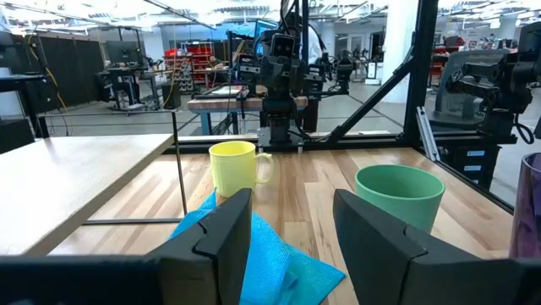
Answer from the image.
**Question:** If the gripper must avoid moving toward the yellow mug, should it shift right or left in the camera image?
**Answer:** Right.

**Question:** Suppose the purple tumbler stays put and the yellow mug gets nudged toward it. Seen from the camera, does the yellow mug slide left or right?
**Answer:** Right.

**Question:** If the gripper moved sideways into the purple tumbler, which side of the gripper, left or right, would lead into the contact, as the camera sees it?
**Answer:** Right.

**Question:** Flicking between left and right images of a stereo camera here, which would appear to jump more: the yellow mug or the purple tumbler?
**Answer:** The purple tumbler.

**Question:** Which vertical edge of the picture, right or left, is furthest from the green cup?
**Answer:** Left.

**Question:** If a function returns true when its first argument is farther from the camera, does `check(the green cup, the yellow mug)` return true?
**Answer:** No.

